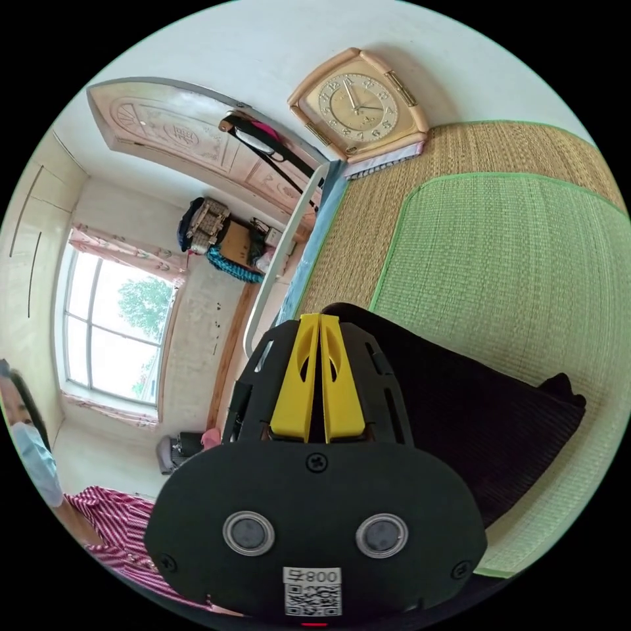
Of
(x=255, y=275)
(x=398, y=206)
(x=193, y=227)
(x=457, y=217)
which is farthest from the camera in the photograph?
(x=255, y=275)

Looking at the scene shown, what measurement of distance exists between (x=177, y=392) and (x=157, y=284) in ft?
6.861

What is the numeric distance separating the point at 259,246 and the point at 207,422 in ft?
12.679

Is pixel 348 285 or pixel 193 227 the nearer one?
pixel 348 285

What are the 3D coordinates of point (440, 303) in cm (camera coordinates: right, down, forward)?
(27.2, -3.9, 36.0)

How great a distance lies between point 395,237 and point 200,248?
2.286 meters

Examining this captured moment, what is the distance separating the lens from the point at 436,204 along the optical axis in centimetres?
40.1

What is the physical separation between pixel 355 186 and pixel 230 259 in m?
2.049

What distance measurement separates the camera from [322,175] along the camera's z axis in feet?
2.751

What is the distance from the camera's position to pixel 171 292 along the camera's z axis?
2641 millimetres

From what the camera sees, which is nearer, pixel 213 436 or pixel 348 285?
pixel 348 285

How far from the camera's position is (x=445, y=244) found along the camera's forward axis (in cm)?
37.2

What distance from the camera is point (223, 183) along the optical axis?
1.502m

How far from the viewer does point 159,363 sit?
9.061 ft

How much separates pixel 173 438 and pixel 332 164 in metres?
5.392

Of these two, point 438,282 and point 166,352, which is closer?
point 438,282

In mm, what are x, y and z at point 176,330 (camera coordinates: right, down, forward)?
(-2502, 155, 2708)

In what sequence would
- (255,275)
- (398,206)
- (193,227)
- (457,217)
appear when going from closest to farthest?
(457,217) < (398,206) < (193,227) < (255,275)

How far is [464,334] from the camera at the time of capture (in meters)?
0.308

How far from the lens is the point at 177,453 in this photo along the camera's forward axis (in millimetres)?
2707

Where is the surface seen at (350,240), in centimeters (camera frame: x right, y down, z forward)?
(11.5, -29.5, 63.9)

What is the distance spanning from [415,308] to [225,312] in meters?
3.342

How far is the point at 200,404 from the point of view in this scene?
10.682ft
